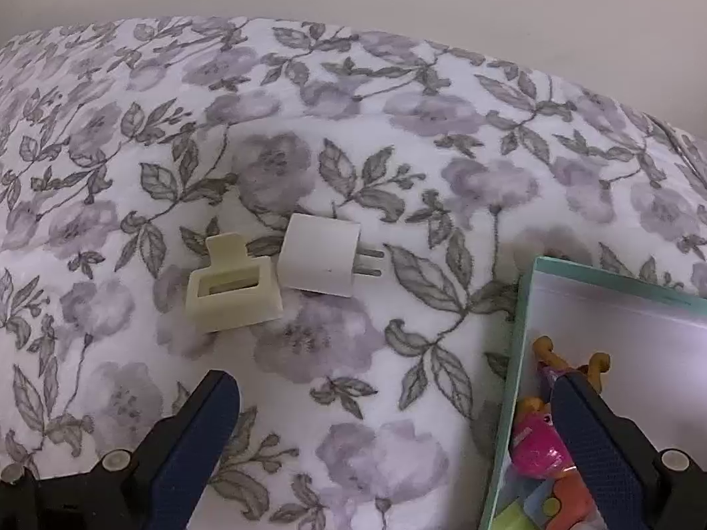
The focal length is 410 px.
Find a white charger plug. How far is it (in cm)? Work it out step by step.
Position in the image: (321, 254)
Edges: (324, 294), (336, 219)
Size in the image = √((336 - 324)² + (294 - 219)²) = 76 px
Real size ≈ 4.3 cm
Depth = focal length × real size / size in the image = 410 × 4.3 / 76 = 23.2 cm
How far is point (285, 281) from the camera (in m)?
0.225
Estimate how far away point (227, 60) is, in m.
0.339
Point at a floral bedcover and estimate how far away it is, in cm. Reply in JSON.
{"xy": [59, 203], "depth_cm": 26.1}
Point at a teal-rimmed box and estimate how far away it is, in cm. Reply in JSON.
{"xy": [648, 294], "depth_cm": 22.8}
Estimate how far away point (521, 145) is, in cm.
30.2
